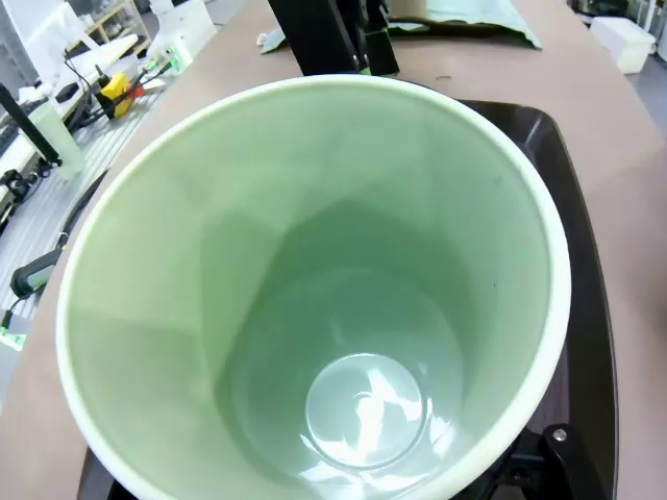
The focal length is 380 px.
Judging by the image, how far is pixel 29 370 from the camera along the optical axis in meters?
0.238

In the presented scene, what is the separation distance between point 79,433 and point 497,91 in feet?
1.519

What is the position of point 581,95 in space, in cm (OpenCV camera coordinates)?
(25.2, -17.0, 31.0)

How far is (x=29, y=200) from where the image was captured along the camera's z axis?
635 millimetres

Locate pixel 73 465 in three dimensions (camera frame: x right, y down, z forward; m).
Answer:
(-0.187, 0.145, 0.191)

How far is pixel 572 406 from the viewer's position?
0.543 feet

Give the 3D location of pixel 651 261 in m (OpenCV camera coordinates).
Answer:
(0.224, 0.002, 0.203)

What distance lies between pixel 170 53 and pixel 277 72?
48.8 centimetres

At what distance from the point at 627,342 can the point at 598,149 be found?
177mm

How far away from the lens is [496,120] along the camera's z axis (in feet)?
0.902

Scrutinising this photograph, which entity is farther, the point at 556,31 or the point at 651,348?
the point at 556,31

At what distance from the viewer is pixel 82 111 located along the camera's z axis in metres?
0.676

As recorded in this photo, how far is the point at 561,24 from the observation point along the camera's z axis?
409 millimetres

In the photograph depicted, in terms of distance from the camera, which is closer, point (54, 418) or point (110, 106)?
point (54, 418)

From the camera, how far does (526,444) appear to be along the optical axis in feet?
0.280

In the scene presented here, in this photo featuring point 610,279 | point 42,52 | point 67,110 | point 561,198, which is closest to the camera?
point 610,279

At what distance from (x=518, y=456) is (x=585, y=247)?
0.161 metres

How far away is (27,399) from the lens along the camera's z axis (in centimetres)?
22.3

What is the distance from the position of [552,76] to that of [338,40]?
29.7cm

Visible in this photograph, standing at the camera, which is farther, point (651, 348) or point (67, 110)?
point (67, 110)

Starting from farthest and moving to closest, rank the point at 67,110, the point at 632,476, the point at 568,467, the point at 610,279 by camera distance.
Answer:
the point at 67,110
the point at 610,279
the point at 632,476
the point at 568,467

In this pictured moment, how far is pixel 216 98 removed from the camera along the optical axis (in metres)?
0.394

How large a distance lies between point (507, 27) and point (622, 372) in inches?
15.18
